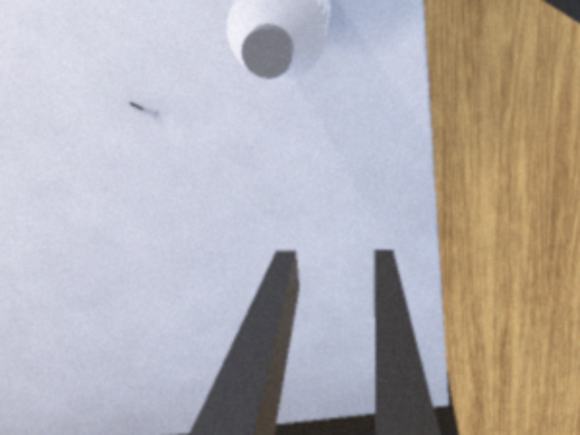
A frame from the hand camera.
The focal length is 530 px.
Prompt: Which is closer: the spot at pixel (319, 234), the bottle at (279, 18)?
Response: bottle at (279, 18)

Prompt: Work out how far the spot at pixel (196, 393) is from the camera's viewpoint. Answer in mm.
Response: 737

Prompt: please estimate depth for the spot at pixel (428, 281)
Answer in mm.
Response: 601

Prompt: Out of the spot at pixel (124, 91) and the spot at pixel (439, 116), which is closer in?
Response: spot at pixel (124, 91)

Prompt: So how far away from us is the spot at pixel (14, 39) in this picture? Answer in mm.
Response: 500

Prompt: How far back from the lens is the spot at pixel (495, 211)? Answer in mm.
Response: 1298

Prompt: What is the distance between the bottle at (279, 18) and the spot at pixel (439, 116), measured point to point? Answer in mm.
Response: 926

